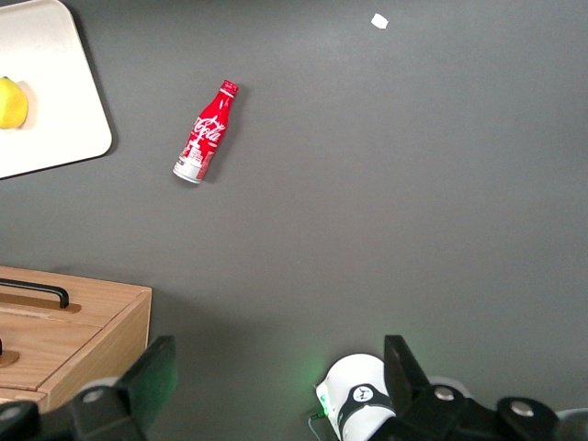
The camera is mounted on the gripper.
Query: If someone said the bottle at (209, 129) is to the right of the lemon in this photo, would they be right? Format: JSON
Result: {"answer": "yes"}
Query: From the camera's view, is the claim 'the bottle at (209, 129) is not right of the lemon' mistaken? Format: JSON
Result: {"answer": "yes"}
